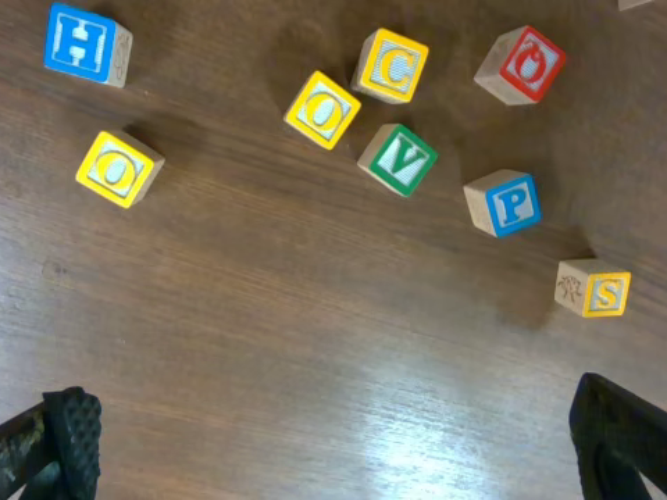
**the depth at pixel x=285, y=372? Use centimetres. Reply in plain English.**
Close to 31.1 cm.

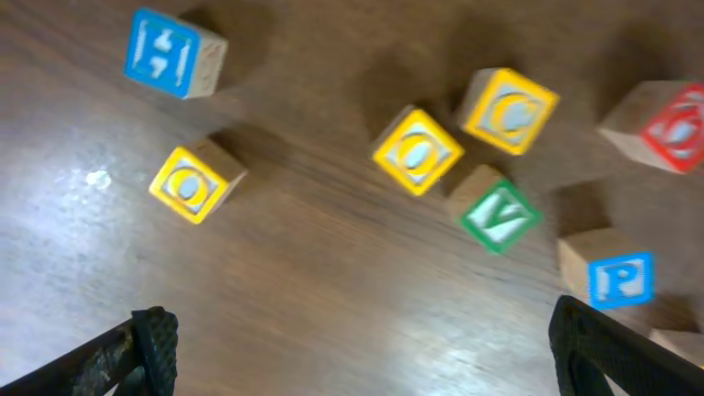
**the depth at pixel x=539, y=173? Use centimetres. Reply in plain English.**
Close to 19.6 cm.

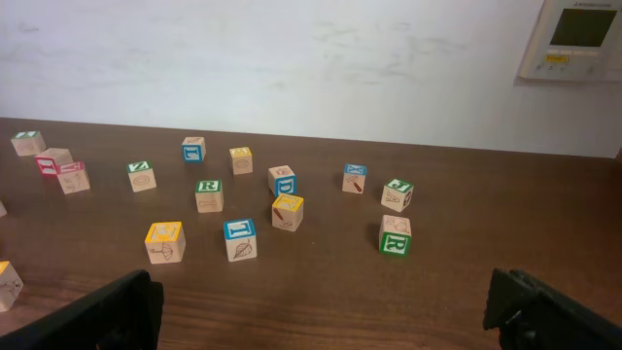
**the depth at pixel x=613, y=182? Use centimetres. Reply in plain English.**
Close to 51.2 cm.

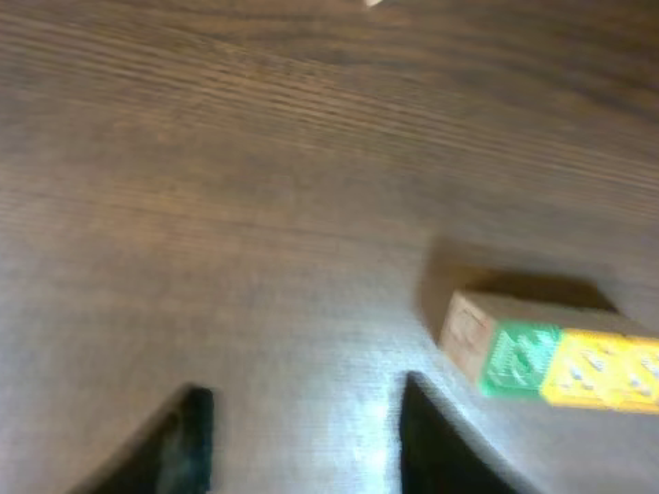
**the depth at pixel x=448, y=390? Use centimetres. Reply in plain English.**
Close to 20.4 cm.

